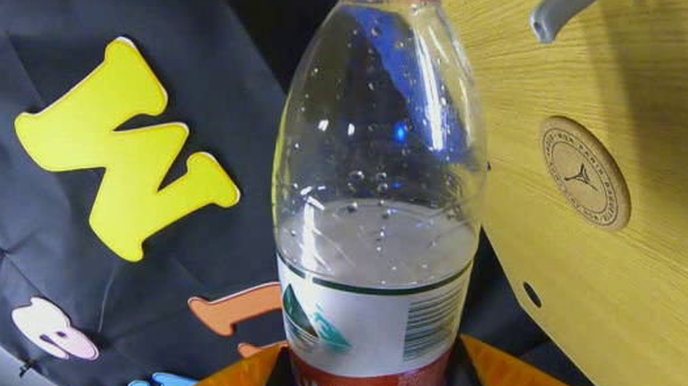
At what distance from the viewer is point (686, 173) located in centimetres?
17.3

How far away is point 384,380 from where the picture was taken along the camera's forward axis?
0.110 m

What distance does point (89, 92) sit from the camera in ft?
1.939

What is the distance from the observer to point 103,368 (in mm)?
868

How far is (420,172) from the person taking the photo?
0.313 ft

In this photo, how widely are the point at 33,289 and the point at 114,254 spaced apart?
300mm

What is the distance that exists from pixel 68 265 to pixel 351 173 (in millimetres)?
868

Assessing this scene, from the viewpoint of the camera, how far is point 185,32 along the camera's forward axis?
56.9 centimetres

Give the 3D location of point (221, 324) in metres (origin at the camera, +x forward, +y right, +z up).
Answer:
(0.788, -0.251, -0.304)

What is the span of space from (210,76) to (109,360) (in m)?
0.817

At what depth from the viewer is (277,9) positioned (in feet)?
1.865

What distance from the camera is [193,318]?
30.92 inches

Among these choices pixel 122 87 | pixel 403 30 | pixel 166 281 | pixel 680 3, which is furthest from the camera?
pixel 166 281

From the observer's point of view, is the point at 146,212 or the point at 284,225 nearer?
the point at 284,225

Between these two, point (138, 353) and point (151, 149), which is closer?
point (151, 149)

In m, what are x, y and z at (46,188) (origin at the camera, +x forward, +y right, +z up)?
(0.648, -0.563, 0.002)

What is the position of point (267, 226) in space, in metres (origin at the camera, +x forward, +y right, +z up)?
(0.696, -0.130, -0.065)

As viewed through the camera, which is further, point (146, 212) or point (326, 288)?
point (146, 212)

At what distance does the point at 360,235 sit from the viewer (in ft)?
0.320

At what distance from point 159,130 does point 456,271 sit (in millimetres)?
625

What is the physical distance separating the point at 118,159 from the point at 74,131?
4.18 inches

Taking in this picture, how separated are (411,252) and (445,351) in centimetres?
4.8

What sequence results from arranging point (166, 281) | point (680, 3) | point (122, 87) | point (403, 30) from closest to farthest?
1. point (403, 30)
2. point (680, 3)
3. point (122, 87)
4. point (166, 281)
